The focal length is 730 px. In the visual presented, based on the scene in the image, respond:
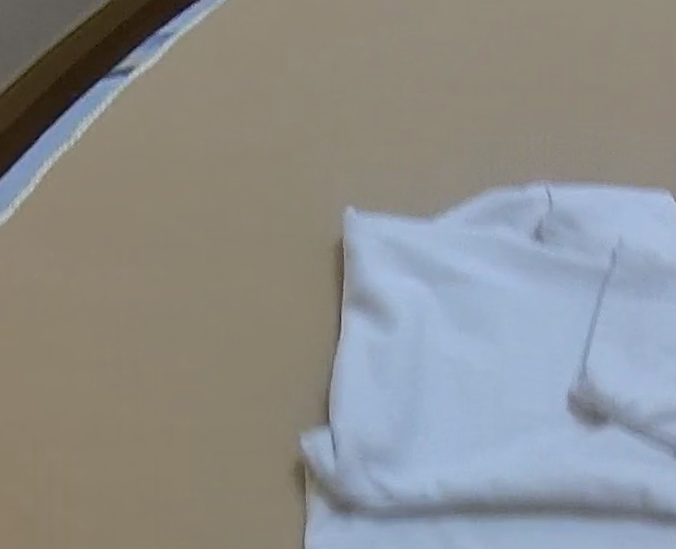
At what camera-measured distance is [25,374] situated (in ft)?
1.323

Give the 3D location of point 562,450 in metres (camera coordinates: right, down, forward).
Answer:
(0.102, 0.077, 0.308)

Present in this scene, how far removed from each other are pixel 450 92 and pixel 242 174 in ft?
0.604

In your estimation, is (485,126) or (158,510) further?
(485,126)

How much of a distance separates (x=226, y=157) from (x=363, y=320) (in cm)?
21.1

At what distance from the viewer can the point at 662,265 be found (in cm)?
37.4

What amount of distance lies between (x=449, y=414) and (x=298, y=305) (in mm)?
128

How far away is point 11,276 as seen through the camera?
45.6cm

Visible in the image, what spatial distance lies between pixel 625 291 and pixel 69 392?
314 mm

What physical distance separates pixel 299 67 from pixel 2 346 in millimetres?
332

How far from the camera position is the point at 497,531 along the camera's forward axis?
29.2 cm

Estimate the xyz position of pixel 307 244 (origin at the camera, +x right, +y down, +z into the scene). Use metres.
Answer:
(-0.019, -0.019, 0.452)

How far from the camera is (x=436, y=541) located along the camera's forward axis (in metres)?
0.292

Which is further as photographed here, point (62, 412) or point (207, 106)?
point (207, 106)

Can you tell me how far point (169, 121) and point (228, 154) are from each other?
74mm

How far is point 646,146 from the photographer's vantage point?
1.702ft

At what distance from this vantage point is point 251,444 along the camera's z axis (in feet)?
1.179

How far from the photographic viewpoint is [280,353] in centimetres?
39.5

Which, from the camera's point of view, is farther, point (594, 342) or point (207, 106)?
point (207, 106)

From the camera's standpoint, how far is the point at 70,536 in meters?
0.334

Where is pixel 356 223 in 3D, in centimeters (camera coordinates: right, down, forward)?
(1.0, -2.9, 40.2)
